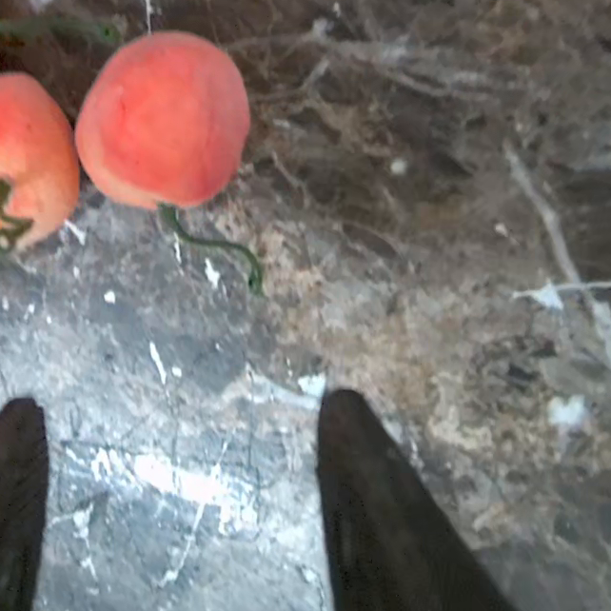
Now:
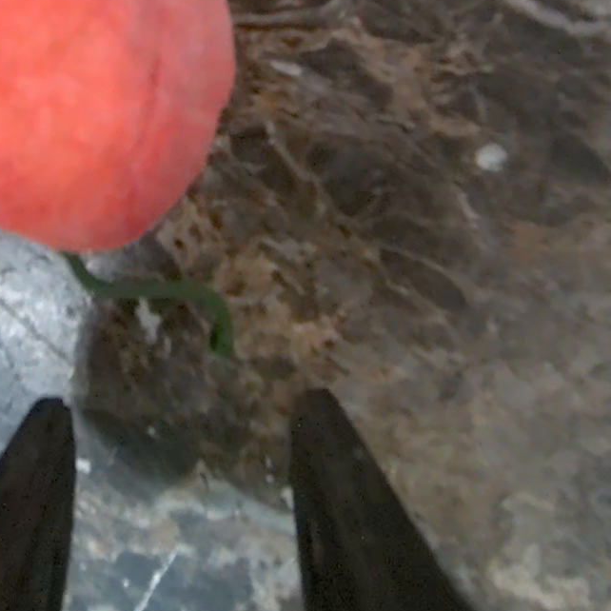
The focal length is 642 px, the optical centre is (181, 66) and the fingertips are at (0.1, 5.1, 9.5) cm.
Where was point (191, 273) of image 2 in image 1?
[236, 244]
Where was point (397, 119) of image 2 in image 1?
[344, 147]
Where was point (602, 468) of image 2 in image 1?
[487, 352]
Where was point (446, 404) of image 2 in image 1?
[390, 316]
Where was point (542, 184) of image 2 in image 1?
[428, 179]
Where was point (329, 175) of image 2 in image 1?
[309, 182]
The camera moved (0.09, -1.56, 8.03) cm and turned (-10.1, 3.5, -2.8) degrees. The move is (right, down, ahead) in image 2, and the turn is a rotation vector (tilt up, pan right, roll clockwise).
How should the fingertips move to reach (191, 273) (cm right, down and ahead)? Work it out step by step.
In image 1: (236, 244)
Lens distortion: small
Without the rotation = (236, 244) rotated by (10.1, -3.5, 2.8) degrees = (190, 128)
Parallax in y = 128 - 273 = -145 px
Pixels from centre = 128 - 66 = 62 px
Depth = (focal length * move down - pixels from centre * move ahead) / parallax = (642 * (-1.56) - 62 * 8.03) / (-145) = (-1001.52 - 497.86) / (-145) = -1499.38 / (-145) = 10.3 cm
Right of the camera ~ 0.2 cm
Down from the camera ~ 3.1 cm
Offset = (right, down, depth) - fingertips = (0.2, 3.1, 10.3) - (0.1, 5.1, 9.5) = (0.1, -2.0, 0.8) cm
If I closed now, would that point be between the fingertips? no
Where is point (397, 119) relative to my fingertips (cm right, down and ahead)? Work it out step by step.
In image 1: (344, 147)
Lens distortion: small
Without the rotation = (344, 147) rotated by (10.1, -3.5, 2.8) degrees = (300, 40)
Parallax in x = 300 - 397 = -97 px
Pixels from centre = 300 - 181 = 119 px
Depth = (focal length * move right - pixels from centre * move ahead) / parallax = (642 * 0.09 - 119 * 8.03) / (-97) = (57.78 - 955.57) / (-97) = -897.79 / (-97) = 9.3 cm
Right of the camera = (x - centre x) * depth / focal length = (397 - 181) * 9.3 / 642 = 3.1 cm
Down from the camera = (y - centre y) * depth / focal length = (119 - 66) * 9.3 / 642 = 0.8 cm
Offset = (right, down, depth) - fingertips = (3.1, 0.8, 9.3) - (0.1, 5.1, 9.5) = (3.0, -4.3, -0.2) cm
If I closed now, would that point be between the fingertips? no
